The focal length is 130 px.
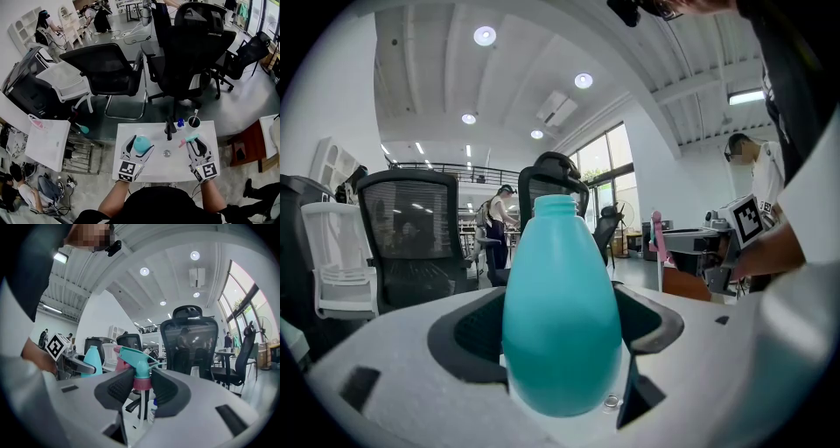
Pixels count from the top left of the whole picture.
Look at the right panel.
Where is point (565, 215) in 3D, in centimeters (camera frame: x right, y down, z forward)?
(0.5, -0.6, 9.8)

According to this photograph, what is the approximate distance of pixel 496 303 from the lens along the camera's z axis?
8.1 cm

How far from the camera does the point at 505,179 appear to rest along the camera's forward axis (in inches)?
211.61

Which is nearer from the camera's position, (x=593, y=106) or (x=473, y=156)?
(x=593, y=106)

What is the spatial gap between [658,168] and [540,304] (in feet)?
13.224

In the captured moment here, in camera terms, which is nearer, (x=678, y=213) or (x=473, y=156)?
(x=678, y=213)

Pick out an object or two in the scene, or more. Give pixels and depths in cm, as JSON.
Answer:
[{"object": "bottle", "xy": [562, 324], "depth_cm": 6.6}]

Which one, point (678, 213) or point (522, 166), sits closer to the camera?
point (678, 213)

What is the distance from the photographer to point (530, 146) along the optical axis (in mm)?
5607

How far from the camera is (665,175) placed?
8.802 ft

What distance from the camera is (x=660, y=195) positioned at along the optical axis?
2.837 meters

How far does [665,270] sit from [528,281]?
46.24 inches

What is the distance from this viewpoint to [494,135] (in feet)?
15.031

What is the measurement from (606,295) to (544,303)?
4.1 cm

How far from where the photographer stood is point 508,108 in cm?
366.1

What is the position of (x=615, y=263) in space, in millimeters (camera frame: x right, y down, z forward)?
(1287, 909, 2816)

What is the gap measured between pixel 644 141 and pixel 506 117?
15.881ft

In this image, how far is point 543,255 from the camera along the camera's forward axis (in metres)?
0.085
